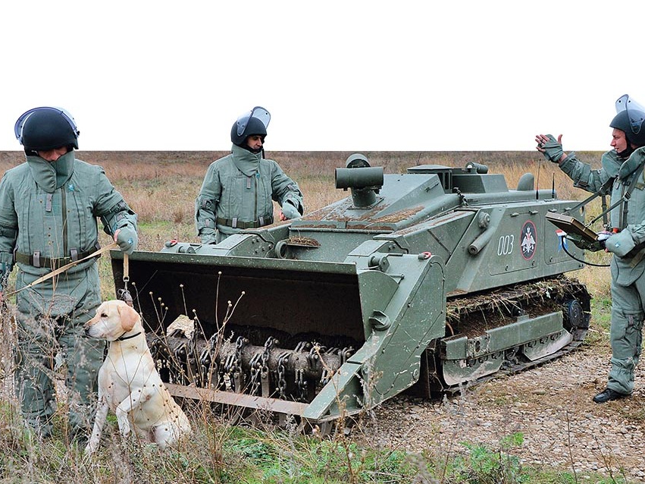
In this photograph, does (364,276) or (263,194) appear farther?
(263,194)

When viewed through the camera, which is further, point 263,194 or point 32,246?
point 263,194

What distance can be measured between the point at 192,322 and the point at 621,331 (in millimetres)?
4065

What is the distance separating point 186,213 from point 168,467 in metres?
14.7

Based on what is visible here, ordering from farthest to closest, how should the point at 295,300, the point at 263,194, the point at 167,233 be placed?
the point at 167,233
the point at 263,194
the point at 295,300

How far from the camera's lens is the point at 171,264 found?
6.41m

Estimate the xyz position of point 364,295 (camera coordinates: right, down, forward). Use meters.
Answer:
(0.27, 0.34, 5.48)

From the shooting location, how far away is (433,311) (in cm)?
596

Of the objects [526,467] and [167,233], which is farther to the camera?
[167,233]

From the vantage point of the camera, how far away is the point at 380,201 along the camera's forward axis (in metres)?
7.32

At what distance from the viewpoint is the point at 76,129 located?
504cm

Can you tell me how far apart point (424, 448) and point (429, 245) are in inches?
82.3

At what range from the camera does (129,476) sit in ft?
12.9

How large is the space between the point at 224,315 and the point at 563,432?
2.67 metres

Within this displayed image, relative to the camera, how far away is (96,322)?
462 centimetres

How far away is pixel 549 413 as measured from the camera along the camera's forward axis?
6.07 m

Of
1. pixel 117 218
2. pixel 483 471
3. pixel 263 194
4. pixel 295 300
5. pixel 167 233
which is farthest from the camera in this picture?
pixel 167 233

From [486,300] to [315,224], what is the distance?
1544mm

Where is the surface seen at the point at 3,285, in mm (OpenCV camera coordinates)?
(-1892, 258, 5066)

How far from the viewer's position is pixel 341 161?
35027mm

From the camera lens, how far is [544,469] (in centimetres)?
480

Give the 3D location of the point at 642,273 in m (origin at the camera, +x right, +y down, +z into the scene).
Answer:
(2.25, 0.22, 5.98)

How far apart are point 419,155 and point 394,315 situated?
3511 centimetres
